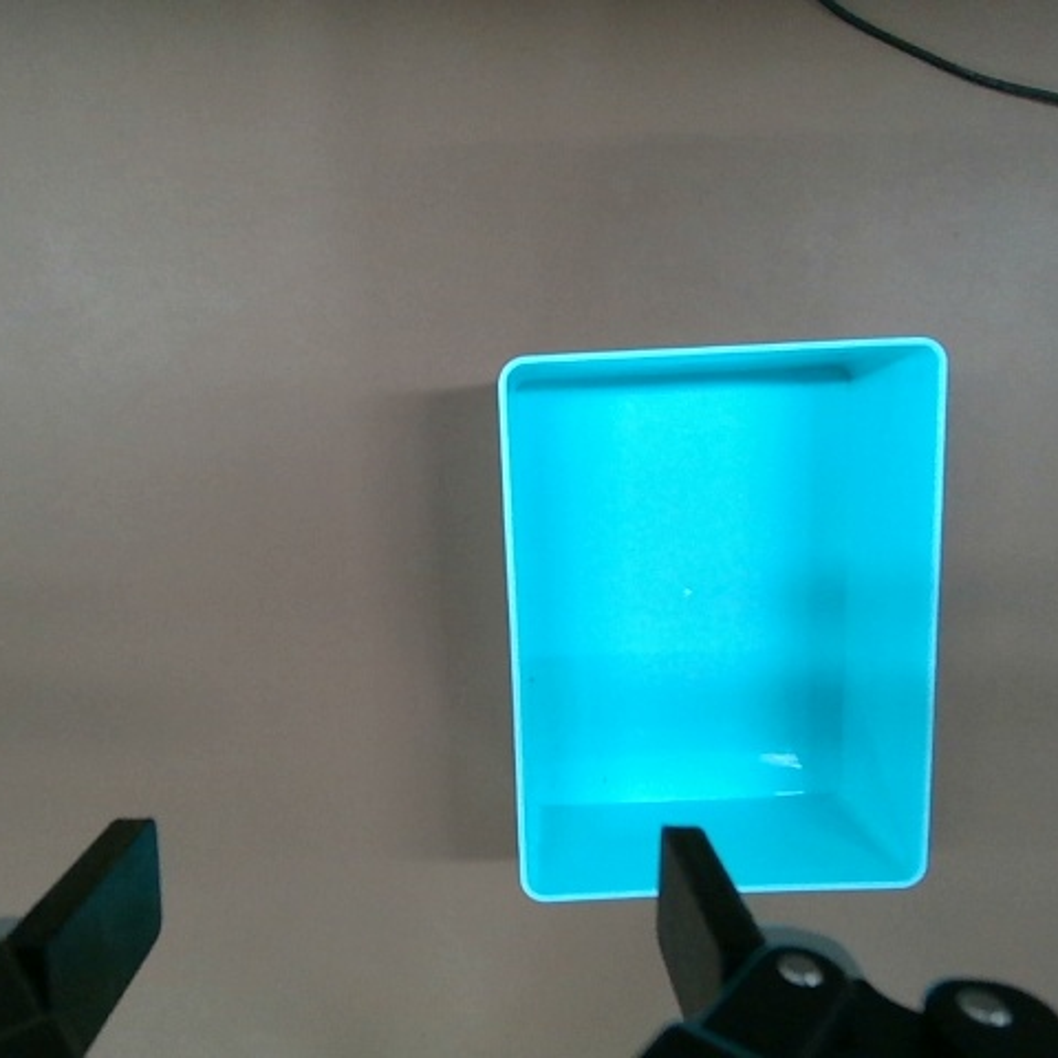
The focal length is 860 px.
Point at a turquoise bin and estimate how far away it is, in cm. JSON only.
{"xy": [724, 512], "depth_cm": 57.1}
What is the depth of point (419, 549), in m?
0.580
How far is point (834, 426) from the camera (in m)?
0.561
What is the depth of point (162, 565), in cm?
58.5
